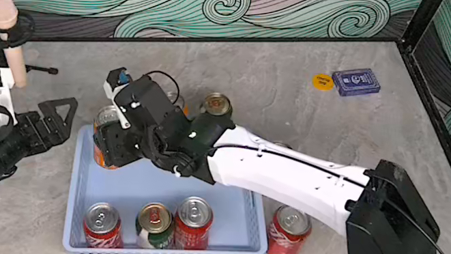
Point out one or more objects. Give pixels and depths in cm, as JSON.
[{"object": "blue playing card box", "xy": [361, 80], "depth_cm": 113.3}]
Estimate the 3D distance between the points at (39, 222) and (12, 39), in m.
0.35
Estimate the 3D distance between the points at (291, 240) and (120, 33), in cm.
66.9
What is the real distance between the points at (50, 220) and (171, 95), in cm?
38.2
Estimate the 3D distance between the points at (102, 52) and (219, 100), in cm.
36.7
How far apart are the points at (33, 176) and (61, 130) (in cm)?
30.5
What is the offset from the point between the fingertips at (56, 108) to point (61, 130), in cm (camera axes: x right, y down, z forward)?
2.6, 2.7, -9.3
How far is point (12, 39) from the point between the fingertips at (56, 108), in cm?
18.7
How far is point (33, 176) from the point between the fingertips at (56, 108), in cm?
23.6
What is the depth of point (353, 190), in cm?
50.7
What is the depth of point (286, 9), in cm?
121.6
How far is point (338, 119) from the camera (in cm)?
108.9
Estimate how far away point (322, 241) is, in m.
0.91
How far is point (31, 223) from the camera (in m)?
0.93
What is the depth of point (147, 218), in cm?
81.4
